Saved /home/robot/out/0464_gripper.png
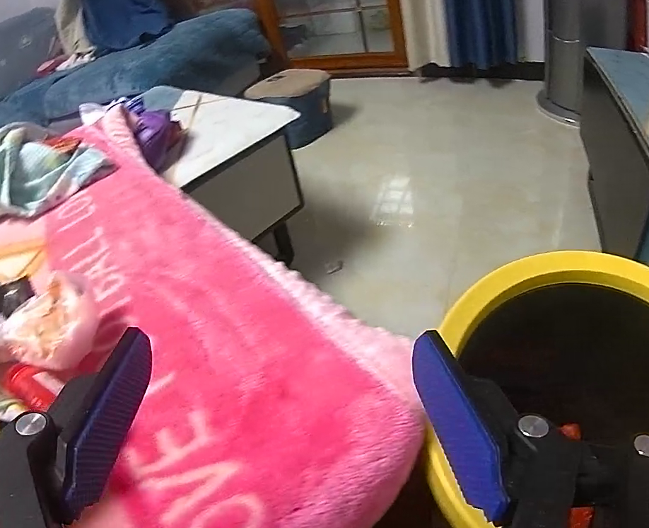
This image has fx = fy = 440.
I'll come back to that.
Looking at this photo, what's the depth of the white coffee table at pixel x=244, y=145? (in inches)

32.9 inches

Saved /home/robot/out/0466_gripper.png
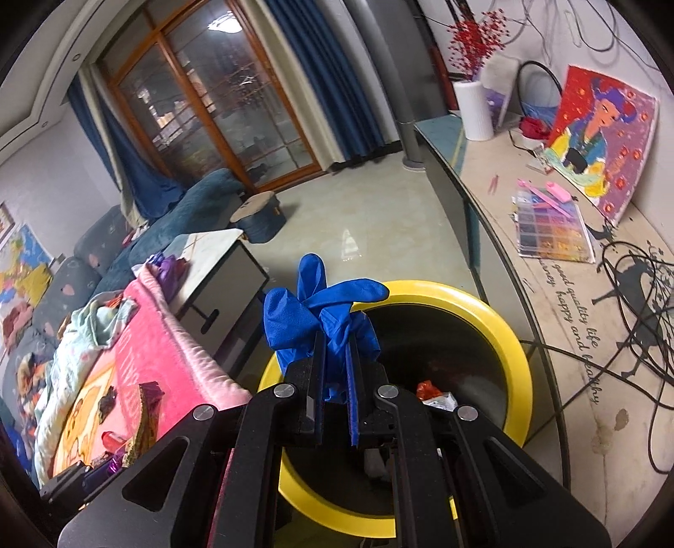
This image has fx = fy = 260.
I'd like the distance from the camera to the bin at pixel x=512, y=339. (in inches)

7.7 inches

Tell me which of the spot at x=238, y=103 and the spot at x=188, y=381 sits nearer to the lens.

The spot at x=188, y=381

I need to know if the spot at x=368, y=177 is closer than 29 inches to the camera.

Nope

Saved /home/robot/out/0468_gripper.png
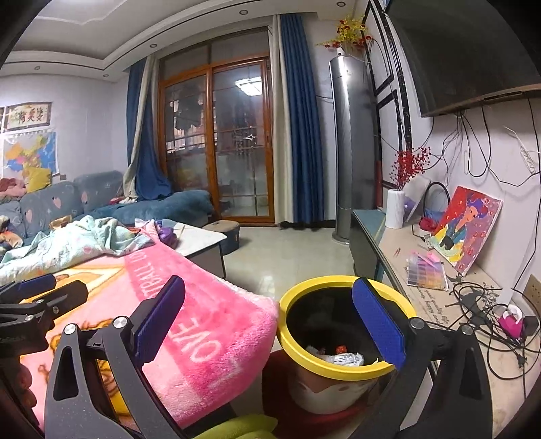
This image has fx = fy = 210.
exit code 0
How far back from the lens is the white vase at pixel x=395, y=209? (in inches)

35.9 inches

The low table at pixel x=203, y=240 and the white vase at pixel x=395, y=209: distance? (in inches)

38.6 inches

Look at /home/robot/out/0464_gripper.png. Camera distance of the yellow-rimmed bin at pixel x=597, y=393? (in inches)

14.6 inches

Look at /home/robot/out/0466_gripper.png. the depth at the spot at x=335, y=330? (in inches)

4.6 inches

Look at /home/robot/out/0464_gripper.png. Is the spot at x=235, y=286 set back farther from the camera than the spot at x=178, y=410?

Yep

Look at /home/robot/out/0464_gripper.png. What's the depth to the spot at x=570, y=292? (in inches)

13.1 inches

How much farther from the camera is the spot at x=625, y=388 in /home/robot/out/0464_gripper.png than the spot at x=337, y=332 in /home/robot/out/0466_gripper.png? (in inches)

8.8 inches

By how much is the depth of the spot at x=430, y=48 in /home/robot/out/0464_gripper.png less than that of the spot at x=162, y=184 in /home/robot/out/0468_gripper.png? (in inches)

24.6 inches

